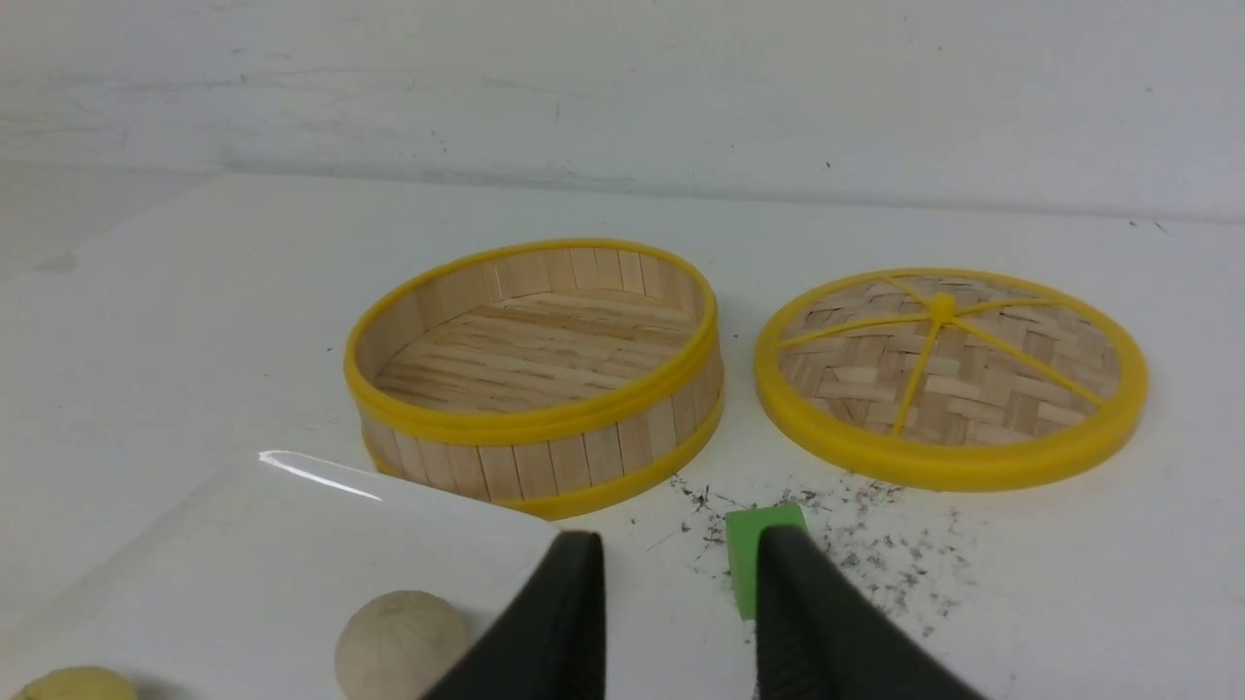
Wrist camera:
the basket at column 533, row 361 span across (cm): 19.8
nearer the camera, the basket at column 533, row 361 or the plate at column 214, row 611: plate
